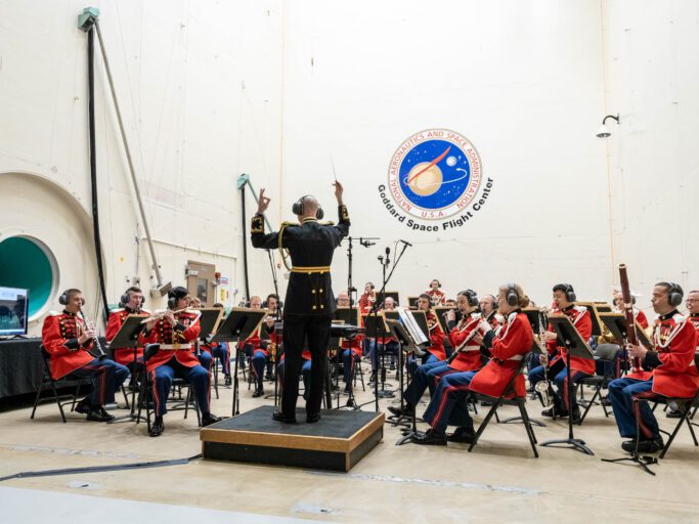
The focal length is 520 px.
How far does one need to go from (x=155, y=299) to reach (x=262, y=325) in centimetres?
264

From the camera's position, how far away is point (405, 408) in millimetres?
5669

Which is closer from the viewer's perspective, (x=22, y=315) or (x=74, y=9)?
(x=22, y=315)

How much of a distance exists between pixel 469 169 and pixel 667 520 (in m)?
10.5

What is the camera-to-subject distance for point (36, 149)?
22.6ft

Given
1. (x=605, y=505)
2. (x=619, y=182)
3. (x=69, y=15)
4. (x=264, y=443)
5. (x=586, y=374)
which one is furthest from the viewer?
(x=619, y=182)

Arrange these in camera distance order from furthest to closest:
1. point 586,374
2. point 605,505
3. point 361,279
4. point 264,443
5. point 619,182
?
point 361,279 → point 619,182 → point 586,374 → point 264,443 → point 605,505

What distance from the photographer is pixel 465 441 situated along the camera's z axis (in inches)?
183

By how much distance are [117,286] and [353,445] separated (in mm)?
5799

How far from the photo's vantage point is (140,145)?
28.9 ft

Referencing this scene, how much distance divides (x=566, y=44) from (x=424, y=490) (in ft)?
39.7

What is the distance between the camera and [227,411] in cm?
610

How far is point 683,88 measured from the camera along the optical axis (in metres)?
7.37

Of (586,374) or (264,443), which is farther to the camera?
(586,374)

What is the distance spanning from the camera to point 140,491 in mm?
3188

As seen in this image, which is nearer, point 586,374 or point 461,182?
point 586,374

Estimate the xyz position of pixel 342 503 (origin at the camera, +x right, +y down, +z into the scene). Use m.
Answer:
(-0.04, 1.41, 3.04)

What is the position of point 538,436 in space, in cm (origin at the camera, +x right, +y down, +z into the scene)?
(180, 166, 491)

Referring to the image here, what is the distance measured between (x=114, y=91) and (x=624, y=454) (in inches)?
320

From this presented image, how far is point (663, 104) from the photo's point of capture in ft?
26.9

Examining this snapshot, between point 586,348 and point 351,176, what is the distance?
9455 millimetres

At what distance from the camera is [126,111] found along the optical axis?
27.9 ft

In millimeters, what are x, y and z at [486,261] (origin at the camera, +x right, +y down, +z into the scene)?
(3281, -12, 12382)
